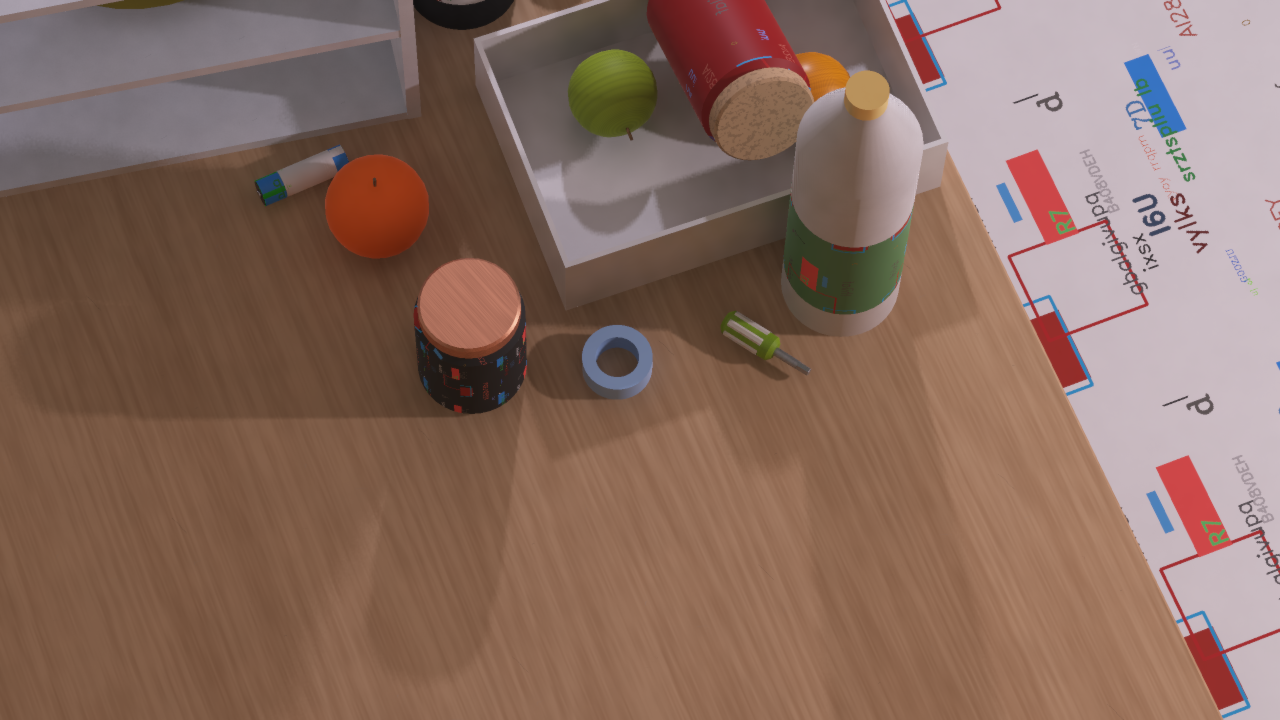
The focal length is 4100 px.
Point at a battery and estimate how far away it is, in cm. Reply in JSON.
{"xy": [301, 175], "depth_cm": 306.3}
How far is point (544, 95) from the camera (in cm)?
311.2
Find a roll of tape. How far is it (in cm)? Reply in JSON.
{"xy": [623, 341], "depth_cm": 302.0}
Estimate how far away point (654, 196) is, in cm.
307.9
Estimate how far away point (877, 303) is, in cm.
300.1
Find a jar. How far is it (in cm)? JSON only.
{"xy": [470, 336], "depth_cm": 291.1}
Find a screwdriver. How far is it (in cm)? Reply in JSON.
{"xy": [757, 340], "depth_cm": 301.4}
